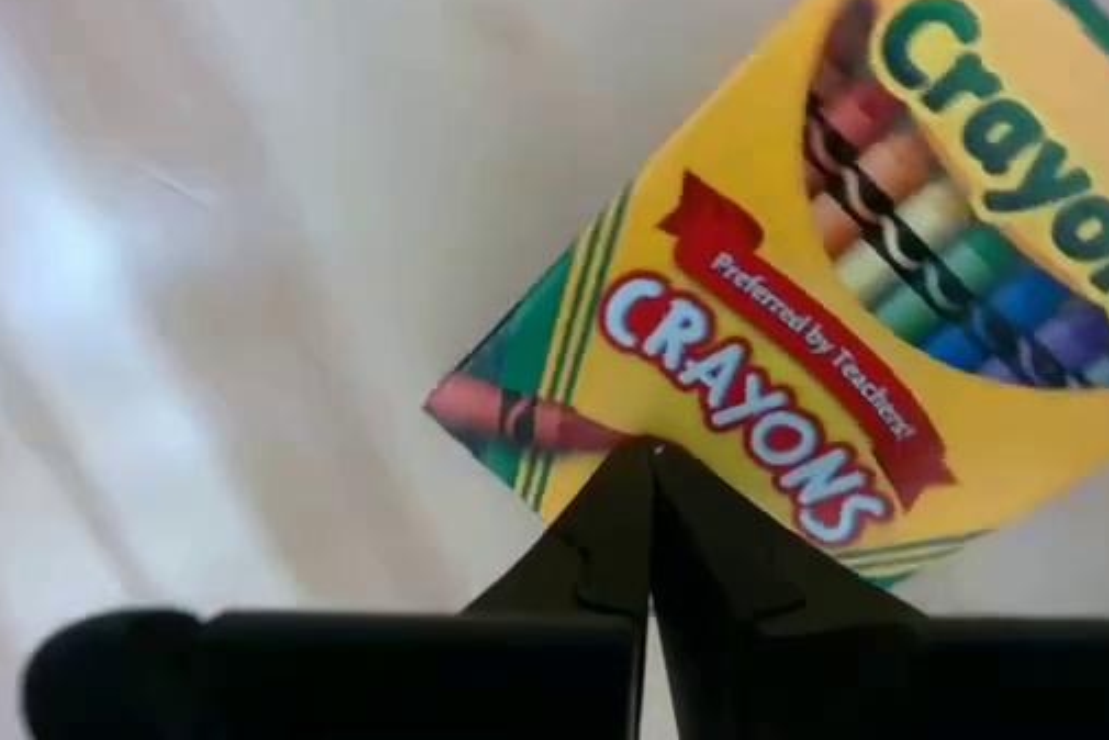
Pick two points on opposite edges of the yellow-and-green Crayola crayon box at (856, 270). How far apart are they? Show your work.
Real size ~ 6.8 cm
Opposite edges: (694, 116), (1076, 480)
Size in the image = sqrt((1076 - 694)**2 + (480 - 116)**2) = 528 px
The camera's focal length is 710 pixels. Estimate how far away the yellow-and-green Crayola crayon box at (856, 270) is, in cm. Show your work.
Depth = focal length * real size / size in the image = 710 * 6.8 / 528 = 9.1 cm
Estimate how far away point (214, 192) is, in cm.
11.0
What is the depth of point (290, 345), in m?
0.118
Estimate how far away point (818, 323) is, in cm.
9.2
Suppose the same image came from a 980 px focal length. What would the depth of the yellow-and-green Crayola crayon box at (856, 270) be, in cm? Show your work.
Depth = focal length * real size / size in the image = 980 * 6.8 / 528 = 12.6 cm
